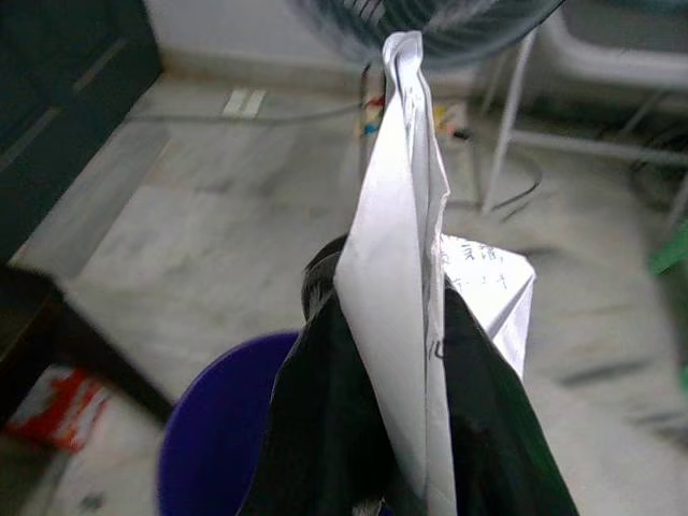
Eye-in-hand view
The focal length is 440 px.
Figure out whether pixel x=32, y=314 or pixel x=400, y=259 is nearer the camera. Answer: pixel x=400, y=259
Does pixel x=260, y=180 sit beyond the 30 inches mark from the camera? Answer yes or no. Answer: yes
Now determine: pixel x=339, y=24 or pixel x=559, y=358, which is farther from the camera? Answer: pixel x=559, y=358
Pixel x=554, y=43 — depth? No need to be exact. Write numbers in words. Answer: twenty-nine inches
